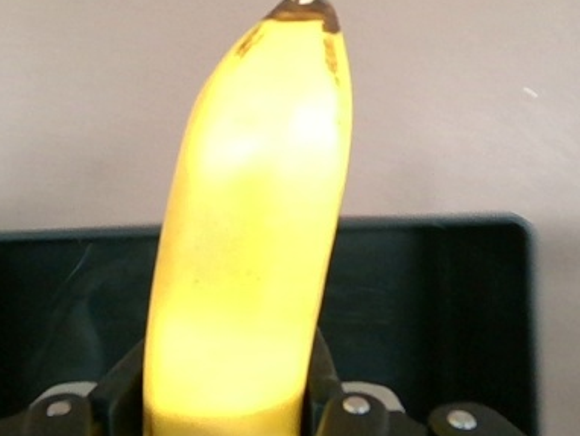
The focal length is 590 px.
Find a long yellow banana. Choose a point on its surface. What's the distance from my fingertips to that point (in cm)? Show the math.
Where the fingertips would meet: at (232, 378), depth ≈ 16.4 cm
Long yellow banana: at (258, 180), depth ≈ 11.3 cm
Ahead = object depth - fingertip depth = 11.3 - 16.4 = -5.1 cm
Right of the fingertips ≈ 0.8 cm
Down from the fingertips ≈ -5.8 cm
Straight-line distance = √(ahead² + right² + down²) = √((-5.1)² + 0.8² + (-5.8)²) = 7.8 cm
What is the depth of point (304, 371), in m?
0.12
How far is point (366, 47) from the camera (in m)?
0.38
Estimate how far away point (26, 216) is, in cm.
36.5
